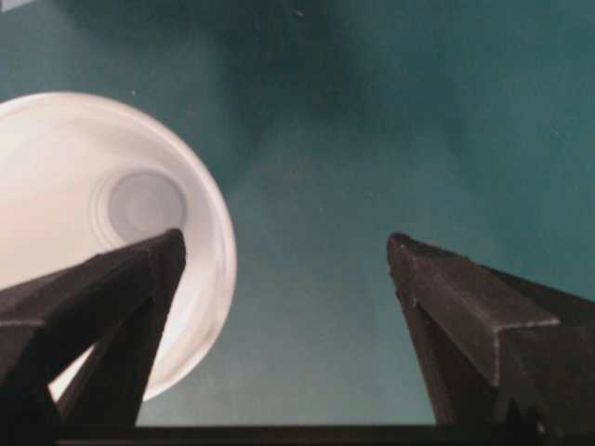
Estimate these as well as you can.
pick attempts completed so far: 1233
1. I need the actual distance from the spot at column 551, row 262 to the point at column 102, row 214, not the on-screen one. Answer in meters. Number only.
0.167
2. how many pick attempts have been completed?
1233 pick attempts
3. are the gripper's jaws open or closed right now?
open
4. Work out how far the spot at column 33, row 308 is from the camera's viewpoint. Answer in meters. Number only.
0.096
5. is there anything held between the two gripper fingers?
no, nothing
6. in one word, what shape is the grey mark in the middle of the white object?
round
